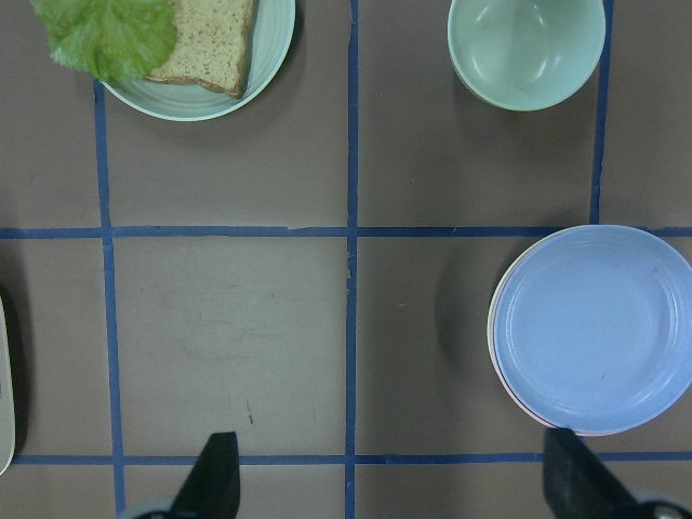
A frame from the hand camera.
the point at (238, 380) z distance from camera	51.2 centimeters
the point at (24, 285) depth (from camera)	49.8 centimeters
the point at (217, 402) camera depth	51.5 centimeters
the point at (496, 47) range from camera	47.4 centimeters
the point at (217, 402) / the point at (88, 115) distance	31.0 centimeters
